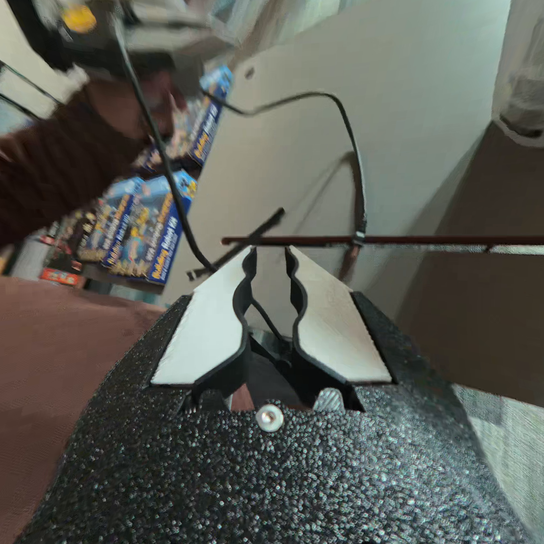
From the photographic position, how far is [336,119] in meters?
0.446

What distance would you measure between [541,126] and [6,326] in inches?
21.62

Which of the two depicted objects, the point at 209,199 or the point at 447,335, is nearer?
the point at 447,335

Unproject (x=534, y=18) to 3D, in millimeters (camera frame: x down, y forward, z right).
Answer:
(-216, 194, 223)

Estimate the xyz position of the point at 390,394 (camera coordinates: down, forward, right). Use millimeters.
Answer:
(32, 60, 31)

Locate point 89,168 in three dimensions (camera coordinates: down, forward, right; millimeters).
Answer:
(-130, 286, -229)

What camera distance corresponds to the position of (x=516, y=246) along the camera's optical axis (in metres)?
0.265

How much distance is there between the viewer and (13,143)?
0.264 metres

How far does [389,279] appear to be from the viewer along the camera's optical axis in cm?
31.8

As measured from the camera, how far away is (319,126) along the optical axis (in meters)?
0.465

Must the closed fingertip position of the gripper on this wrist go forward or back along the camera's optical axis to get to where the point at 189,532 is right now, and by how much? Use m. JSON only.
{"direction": "back", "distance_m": 0.116}

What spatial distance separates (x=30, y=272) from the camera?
7.721ft

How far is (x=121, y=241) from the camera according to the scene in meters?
0.702

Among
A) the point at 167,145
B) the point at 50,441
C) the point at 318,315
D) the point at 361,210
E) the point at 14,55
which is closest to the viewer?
the point at 318,315

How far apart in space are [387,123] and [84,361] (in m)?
0.515

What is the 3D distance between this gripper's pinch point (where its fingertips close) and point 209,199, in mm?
502

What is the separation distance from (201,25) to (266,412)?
308 millimetres

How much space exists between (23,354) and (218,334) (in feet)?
0.618

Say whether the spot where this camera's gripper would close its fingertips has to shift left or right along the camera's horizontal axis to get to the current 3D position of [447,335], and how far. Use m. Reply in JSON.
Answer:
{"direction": "right", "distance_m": 0.207}

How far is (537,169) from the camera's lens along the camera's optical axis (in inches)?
10.58

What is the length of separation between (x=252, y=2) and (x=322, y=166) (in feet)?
10.827

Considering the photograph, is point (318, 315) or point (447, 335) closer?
point (318, 315)

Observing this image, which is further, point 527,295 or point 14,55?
point 14,55

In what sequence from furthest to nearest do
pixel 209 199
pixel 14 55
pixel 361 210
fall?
pixel 14 55, pixel 209 199, pixel 361 210

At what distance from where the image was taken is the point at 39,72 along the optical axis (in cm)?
240.1

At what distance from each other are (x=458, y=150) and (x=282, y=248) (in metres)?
0.293

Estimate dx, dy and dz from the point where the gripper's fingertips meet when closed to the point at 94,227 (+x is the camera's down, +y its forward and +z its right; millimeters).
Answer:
(-146, 678, -644)
